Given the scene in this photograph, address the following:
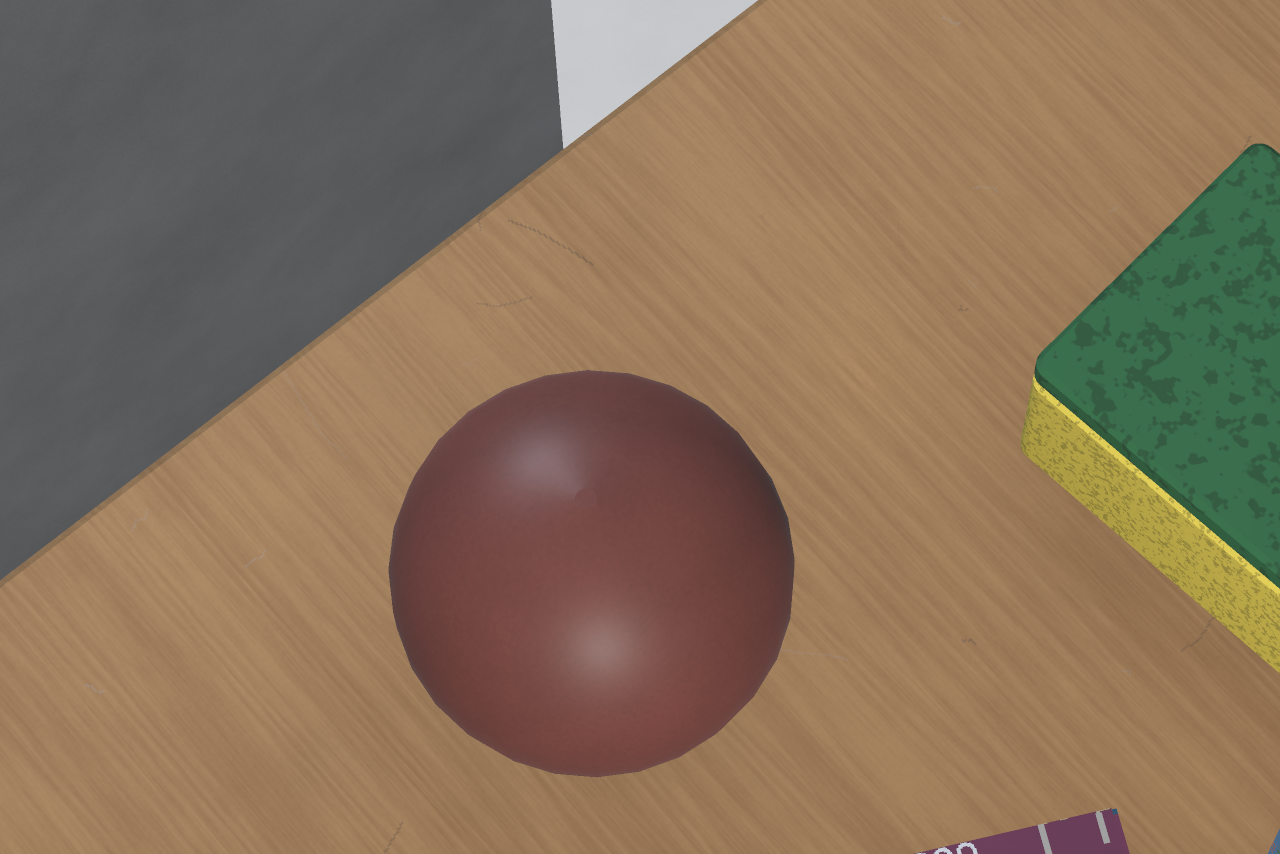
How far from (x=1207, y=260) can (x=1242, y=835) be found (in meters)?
0.097

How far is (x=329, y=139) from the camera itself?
1.176 metres

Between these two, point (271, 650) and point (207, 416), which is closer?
point (271, 650)

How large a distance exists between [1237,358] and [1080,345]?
0.026 metres

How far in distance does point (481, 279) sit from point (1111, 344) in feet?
0.389

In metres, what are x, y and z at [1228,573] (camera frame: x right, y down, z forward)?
(0.098, 0.024, 0.633)

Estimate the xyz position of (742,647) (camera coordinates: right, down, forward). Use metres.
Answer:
(0.016, 0.035, 0.604)

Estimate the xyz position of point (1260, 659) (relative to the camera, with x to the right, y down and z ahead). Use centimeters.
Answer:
(10.7, 4.0, 65.1)

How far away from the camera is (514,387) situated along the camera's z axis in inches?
24.46

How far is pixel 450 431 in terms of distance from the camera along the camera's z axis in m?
0.619

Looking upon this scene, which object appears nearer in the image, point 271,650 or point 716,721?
point 716,721

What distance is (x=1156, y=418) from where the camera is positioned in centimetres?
62.7

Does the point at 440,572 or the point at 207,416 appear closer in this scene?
the point at 440,572

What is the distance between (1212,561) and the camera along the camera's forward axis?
0.634m

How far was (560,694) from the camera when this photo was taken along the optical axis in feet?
1.957

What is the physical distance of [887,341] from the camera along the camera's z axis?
0.676 meters

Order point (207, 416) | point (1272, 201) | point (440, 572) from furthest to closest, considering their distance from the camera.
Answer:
1. point (207, 416)
2. point (1272, 201)
3. point (440, 572)

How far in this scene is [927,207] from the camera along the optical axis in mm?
686

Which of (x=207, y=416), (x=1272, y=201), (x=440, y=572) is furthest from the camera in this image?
(x=207, y=416)

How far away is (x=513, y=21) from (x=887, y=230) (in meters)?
0.536

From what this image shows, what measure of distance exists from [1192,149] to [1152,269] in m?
0.058

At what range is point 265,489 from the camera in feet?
2.188

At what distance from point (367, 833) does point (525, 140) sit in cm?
66.0
